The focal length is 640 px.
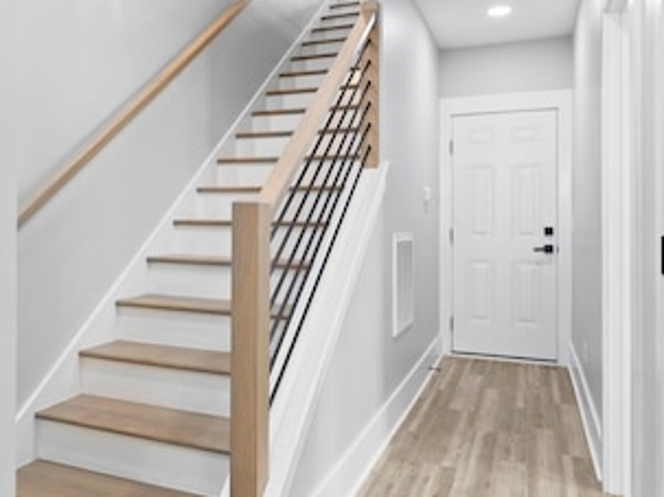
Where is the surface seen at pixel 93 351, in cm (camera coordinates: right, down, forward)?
(-101, 43, 261)

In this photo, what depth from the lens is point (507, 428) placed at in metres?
3.68

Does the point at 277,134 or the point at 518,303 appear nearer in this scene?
the point at 277,134

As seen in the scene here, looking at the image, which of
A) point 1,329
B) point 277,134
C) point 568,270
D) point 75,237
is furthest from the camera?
point 568,270

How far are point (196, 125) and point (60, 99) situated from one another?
99 cm

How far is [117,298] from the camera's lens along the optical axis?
2874 millimetres

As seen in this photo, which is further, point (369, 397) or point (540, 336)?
point (540, 336)

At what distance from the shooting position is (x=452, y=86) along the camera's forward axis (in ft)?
17.5

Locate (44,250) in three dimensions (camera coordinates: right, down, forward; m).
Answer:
(-1.15, 0.01, 2.44)

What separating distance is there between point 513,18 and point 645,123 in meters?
2.99

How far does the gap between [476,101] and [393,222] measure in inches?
87.6

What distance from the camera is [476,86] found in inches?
207

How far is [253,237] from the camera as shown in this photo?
1.82 meters

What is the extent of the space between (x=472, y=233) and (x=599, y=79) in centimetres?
238

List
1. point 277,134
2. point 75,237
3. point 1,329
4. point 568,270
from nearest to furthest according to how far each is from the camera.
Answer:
point 1,329, point 75,237, point 277,134, point 568,270

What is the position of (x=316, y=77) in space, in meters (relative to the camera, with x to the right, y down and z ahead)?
(-0.12, -1.17, 4.36)

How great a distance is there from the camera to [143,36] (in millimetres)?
3058

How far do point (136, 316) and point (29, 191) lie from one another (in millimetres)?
747

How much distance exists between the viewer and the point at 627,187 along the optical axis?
282cm

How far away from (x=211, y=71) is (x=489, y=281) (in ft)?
9.37

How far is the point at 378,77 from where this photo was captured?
10.4ft

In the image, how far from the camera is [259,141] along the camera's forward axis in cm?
382
